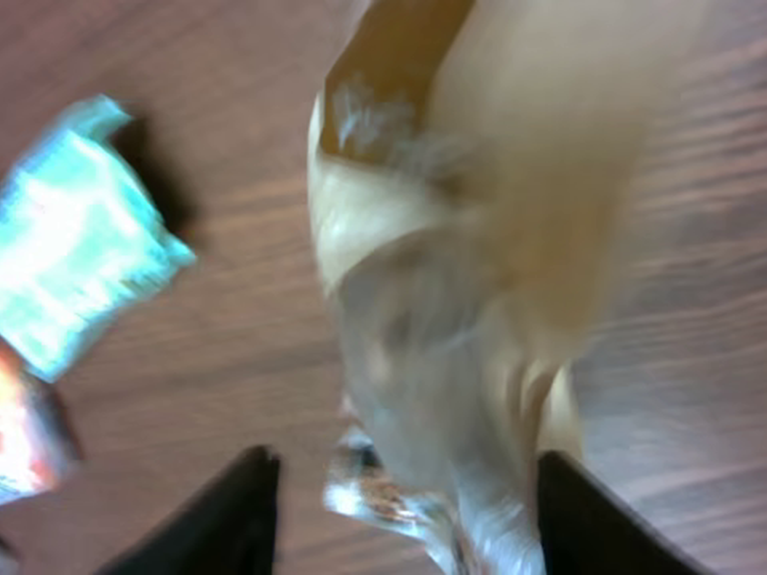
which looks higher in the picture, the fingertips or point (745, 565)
In the picture, the fingertips appear higher than point (745, 565).
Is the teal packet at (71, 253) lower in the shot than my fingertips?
No.
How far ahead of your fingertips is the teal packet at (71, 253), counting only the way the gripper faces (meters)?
I'd say 0.126 m.
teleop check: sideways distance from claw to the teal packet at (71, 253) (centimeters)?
About 14.5 cm left, I think.
